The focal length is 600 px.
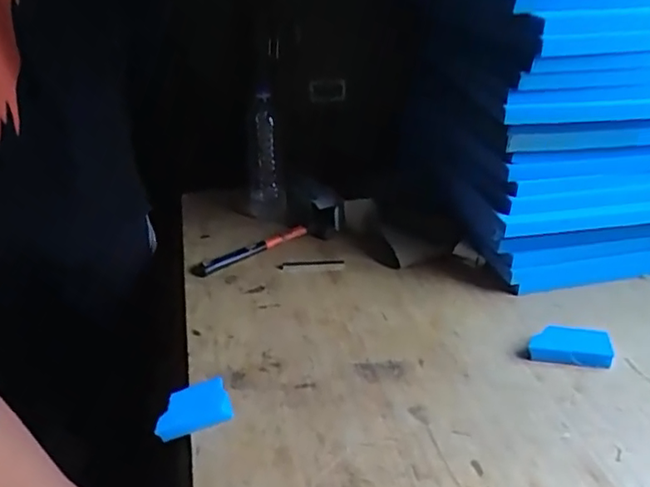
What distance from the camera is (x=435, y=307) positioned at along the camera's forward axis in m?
1.01

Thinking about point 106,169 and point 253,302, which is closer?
point 253,302

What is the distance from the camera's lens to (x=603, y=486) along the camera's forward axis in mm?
673

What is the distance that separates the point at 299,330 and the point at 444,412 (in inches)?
11.01

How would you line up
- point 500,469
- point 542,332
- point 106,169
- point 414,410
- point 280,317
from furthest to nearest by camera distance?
1. point 106,169
2. point 280,317
3. point 542,332
4. point 414,410
5. point 500,469

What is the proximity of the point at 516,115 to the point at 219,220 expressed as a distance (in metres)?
0.68

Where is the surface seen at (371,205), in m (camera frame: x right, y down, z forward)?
(0.089, -0.073, 1.156)

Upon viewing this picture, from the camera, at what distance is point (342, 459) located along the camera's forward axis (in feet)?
2.37

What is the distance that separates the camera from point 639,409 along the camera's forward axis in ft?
2.54

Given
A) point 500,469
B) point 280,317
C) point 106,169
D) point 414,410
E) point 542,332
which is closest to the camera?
point 500,469

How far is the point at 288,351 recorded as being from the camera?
915mm

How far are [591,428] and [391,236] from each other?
0.51 m

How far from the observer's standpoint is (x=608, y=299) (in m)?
0.98

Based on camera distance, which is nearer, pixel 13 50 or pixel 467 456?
pixel 467 456

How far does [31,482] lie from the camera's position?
302mm

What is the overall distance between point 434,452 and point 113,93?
32.77 inches

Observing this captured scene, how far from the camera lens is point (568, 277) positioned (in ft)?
3.48

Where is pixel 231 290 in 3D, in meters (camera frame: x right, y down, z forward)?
(-0.165, 0.083, 1.057)

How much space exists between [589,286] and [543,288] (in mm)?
76

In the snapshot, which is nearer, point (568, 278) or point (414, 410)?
point (414, 410)

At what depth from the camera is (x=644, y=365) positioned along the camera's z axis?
845 mm

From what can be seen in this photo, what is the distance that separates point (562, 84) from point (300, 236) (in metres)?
0.58

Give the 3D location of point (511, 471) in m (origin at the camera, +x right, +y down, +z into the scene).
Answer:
(0.216, 0.264, 0.693)
